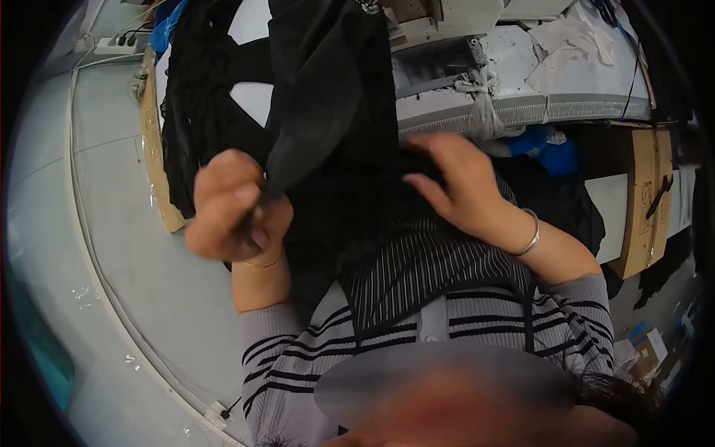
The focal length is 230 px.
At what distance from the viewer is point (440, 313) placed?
18.5 centimetres

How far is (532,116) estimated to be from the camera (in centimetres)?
21.5

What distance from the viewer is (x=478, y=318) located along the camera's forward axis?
0.570ft

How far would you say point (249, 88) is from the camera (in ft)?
1.01

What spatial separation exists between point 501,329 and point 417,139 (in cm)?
20.5

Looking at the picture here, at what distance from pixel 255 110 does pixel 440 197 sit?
1.011ft

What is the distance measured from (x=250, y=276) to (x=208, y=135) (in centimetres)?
27.8

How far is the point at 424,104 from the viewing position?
245 millimetres

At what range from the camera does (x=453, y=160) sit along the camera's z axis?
0.681ft

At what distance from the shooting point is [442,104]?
9.40 inches

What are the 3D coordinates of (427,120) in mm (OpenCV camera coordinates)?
(84, -126, 255)

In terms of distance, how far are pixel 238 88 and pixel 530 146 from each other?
3.124 feet

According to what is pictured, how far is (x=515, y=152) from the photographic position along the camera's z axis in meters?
0.71

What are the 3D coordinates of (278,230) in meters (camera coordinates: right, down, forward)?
(-0.059, 0.006, 0.159)

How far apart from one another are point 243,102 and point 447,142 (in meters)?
0.33

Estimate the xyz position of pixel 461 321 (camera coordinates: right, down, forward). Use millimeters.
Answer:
(91, 89, 177)

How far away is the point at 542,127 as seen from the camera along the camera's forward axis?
0.64 metres
